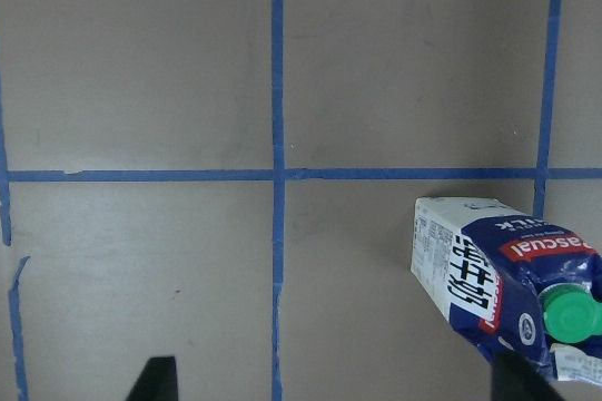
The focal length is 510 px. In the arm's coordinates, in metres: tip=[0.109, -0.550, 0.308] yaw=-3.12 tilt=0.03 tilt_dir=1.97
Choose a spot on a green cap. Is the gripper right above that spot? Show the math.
Green cap: pixel (573, 316)
Spot straight below the gripper: (304, 202)
Error right in the picture ≈ 0.144 m
Error up in the picture ≈ -0.036 m
Picture right, in the arm's axes = (cos(yaw), sin(yaw)) = (cos(-3.12), sin(-3.12)) = (-1.000, -0.022)
Picture up, in the arm's axes = (-sin(yaw), cos(yaw)) = (0.022, -1.000)
Move = error right × picture right + error up × picture up = 0.144 × (-1.000, -0.022) + (-0.036) × (0.022, -1.000) = (-0.145, 0.033) m
Goal = tip + move = (0.109, -0.550) + (-0.145, 0.033) = (-0.036, -0.517) m
Distance to move = √((-0.145)² + 0.033²) = 0.149 m
Lined up (within 0.02 m)? 0.149 ≥ 0.02, so no
